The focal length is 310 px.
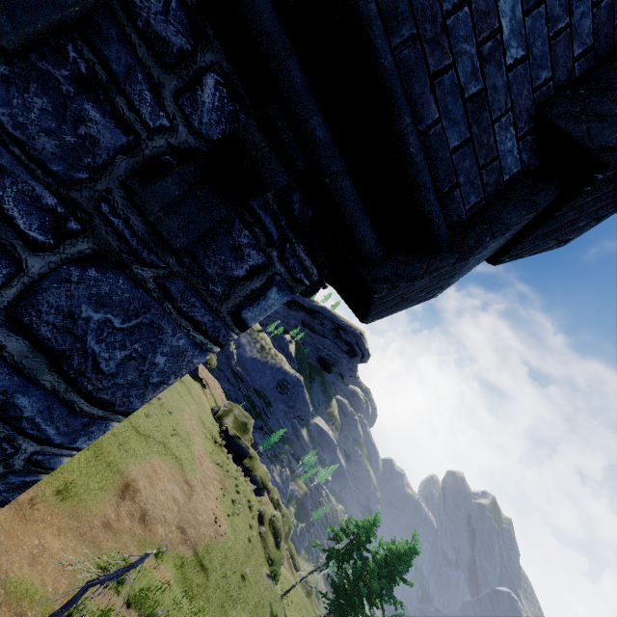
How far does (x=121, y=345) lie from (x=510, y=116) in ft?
8.77

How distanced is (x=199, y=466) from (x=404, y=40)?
38.4 meters

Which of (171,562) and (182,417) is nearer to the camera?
(171,562)

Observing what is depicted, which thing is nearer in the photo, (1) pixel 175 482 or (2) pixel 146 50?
(2) pixel 146 50

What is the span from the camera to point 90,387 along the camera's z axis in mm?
1963

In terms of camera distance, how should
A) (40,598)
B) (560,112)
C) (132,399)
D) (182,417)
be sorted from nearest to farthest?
(560,112) < (132,399) < (40,598) < (182,417)

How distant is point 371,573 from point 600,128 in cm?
3592

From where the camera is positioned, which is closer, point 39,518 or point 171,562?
point 39,518

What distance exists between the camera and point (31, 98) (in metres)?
1.41

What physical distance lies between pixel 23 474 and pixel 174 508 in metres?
27.0

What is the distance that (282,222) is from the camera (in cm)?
201

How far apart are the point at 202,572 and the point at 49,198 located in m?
29.7

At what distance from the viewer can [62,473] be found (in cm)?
1614

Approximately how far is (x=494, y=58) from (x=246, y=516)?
3989 cm

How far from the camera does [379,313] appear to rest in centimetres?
242

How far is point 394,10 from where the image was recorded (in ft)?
4.44

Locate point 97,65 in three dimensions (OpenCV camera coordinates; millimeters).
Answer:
(-986, -1140, 1444)

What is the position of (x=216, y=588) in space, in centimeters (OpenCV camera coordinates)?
(-672, 2045, 2253)

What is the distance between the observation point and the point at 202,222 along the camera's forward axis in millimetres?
1709

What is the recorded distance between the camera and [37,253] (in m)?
1.62

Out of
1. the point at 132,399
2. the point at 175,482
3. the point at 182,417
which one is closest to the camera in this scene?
the point at 132,399

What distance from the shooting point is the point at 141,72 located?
1507 millimetres

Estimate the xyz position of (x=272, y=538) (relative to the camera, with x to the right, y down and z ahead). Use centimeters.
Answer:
(-389, 2471, 3316)
